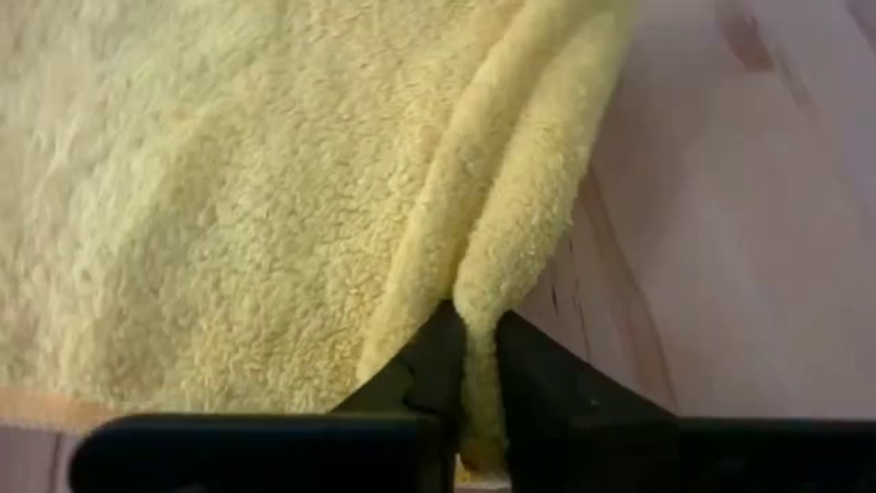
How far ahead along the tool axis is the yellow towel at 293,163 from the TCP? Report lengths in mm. 13
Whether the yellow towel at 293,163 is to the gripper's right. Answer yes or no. No.
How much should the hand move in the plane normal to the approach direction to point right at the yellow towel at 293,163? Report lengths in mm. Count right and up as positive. (-46, 38)
